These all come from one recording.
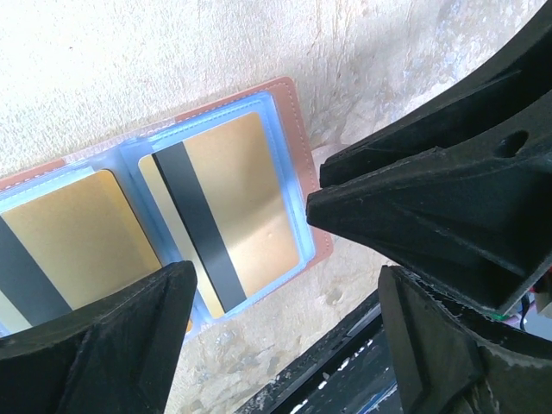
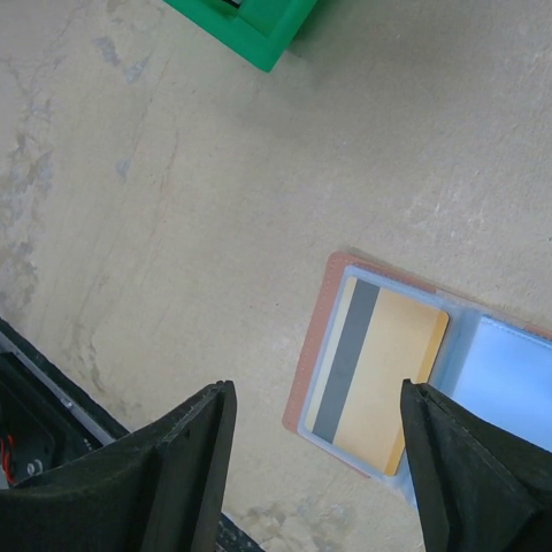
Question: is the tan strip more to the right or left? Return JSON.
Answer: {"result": "right"}

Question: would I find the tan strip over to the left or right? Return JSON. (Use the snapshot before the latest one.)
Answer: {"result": "left"}

